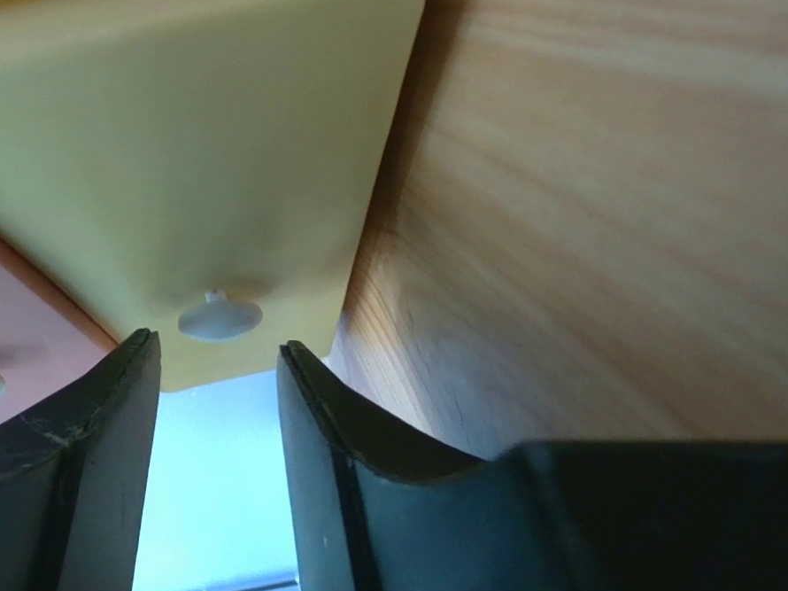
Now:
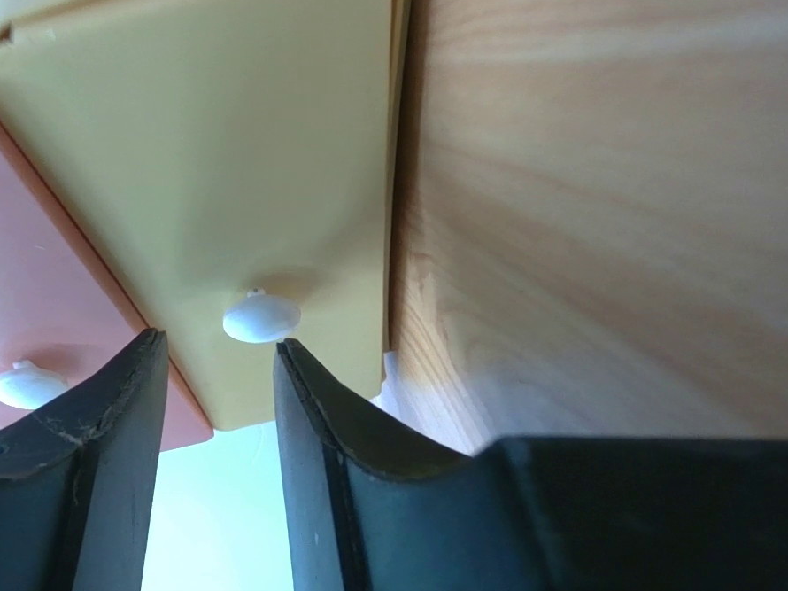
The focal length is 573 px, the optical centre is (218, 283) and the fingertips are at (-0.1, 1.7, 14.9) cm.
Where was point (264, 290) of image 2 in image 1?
[225, 293]
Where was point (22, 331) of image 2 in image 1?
out of view
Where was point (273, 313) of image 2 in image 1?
[236, 318]
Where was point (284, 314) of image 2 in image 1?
[247, 318]
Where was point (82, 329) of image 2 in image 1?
[19, 331]
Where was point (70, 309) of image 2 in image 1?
[4, 316]
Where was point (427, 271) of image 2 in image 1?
[395, 249]
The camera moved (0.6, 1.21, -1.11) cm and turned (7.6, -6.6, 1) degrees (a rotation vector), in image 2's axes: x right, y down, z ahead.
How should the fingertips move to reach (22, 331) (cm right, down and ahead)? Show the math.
Same point in image 1: out of view, so can't triangulate
Depth by eye ≈ 15.0 cm
Right of the camera = (x - centre x) × depth / focal length = (22 - 218) × 15.0 / 573 = -5.1 cm
Down from the camera = (y - centre y) × depth / focal length = (331 - 283) × 15.0 / 573 = 1.3 cm
Offset = (right, down, depth) - fingertips = (-5.1, 1.3, 15.0) - (-0.1, 1.7, 14.9) = (-5.0, -0.4, 0.1) cm
If I closed now, would that point be between the fingertips? no
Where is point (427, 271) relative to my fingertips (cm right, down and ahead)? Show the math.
Same point in image 1: (395, 249)
Lens distortion: small
With the camera's turn undone = (395, 249) rotated by (-7.6, 6.6, -1) degrees = (471, 322)
Shift in y = 322 - 271 = 51 px
Pixels from centre = 322 - 283 = 39 px
Depth = (focal length × move down - pixels from centre × move ahead) / shift = (573 × 1.21 - 39 × (-1.11)) / 51 = (693.33 - (-43.29)) / 51 = 736.62 / 51 = 14.4 cm
Right of the camera = (x - centre x) × depth / focal length = (427 - 218) × 14.4 / 573 = 5.3 cm
Down from the camera = (y - centre y) × depth / focal length = (271 - 283) × 14.4 / 573 = -0.3 cm
Offset = (right, down, depth) - fingertips = (5.3, -0.3, 14.4) - (-0.1, 1.7, 14.9) = (5.4, -2.0, -0.5) cm
If I closed now, would that point be between the fingertips? no
